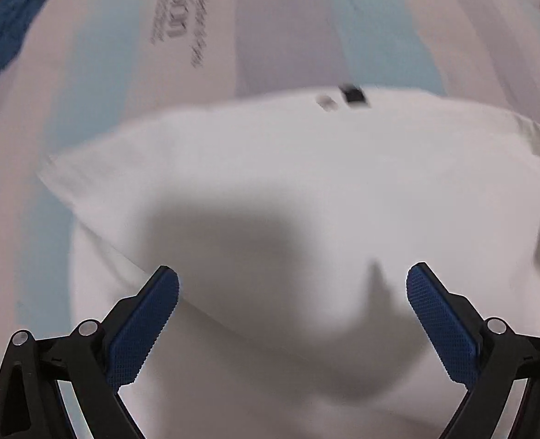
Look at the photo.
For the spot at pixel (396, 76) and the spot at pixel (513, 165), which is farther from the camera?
The spot at pixel (396, 76) is more distant.
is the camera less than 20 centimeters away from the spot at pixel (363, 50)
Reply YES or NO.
NO
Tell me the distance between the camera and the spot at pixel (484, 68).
The depth is 31.4 centimeters.
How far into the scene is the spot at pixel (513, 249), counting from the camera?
Roughly 20.0 centimeters from the viewpoint.
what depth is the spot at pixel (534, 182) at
Depth: 20.7 centimeters.
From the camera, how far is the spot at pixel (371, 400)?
Estimated at 18.5 centimeters.
